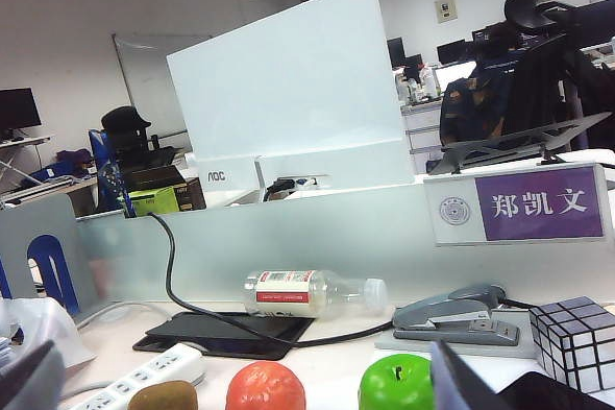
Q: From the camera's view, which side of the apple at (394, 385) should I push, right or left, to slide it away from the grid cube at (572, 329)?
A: right
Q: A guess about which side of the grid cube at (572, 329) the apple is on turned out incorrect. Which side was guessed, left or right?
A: right
